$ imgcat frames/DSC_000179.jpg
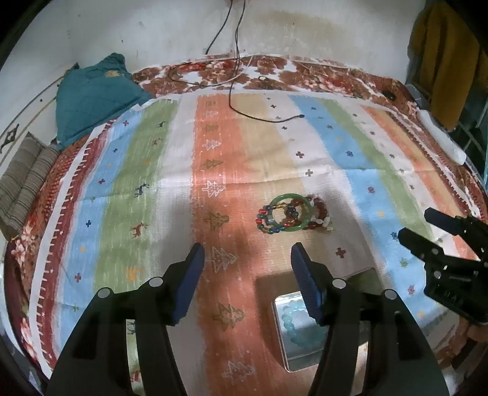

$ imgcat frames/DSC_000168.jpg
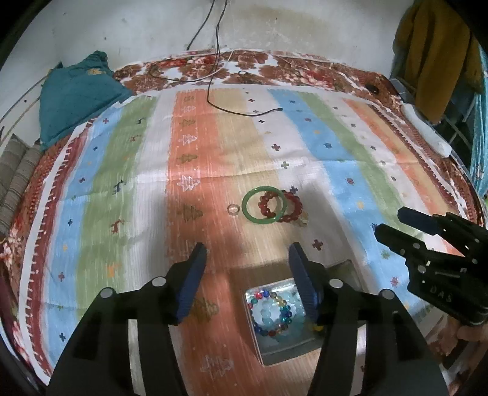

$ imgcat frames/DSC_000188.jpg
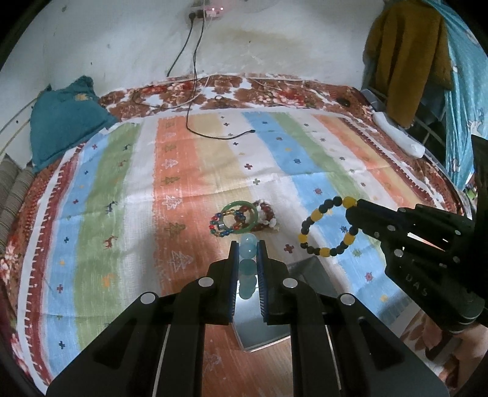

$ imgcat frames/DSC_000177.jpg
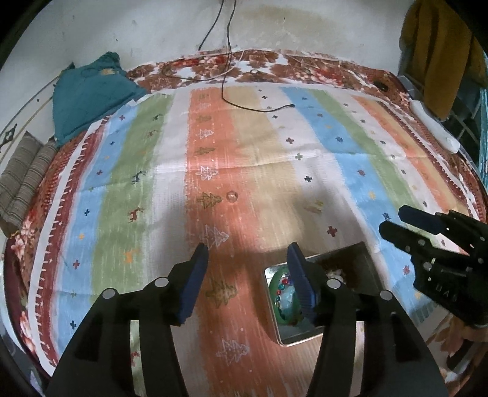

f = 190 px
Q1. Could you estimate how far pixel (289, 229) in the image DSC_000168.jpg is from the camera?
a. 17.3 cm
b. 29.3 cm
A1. b

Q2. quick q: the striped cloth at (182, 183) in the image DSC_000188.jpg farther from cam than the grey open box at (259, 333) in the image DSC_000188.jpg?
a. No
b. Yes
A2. b

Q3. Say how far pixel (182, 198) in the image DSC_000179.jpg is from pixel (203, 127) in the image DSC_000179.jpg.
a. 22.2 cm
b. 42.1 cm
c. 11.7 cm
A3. a

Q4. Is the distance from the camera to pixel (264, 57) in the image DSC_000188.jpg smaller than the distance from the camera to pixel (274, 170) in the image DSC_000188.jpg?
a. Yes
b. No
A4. b

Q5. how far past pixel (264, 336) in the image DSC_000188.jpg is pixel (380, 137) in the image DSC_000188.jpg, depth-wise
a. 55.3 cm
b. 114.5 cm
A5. a

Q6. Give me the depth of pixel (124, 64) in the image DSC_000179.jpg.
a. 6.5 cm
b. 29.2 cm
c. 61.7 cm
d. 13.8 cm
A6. c

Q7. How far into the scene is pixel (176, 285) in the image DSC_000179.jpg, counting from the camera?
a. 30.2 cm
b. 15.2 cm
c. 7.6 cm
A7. c

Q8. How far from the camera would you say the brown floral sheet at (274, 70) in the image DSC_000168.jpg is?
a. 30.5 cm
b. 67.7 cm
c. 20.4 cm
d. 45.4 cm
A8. b

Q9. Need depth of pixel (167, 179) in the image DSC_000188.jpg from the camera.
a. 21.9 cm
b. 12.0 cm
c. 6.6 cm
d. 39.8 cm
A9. d

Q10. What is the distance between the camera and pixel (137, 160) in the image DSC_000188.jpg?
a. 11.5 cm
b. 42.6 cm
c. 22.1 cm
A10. b

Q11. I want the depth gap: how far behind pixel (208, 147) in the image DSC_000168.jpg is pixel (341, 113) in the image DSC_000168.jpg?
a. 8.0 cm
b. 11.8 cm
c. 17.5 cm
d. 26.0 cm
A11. c

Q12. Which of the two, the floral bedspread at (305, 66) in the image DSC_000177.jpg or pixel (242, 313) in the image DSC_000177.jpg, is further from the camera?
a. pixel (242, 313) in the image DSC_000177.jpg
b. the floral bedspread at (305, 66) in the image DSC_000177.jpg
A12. b

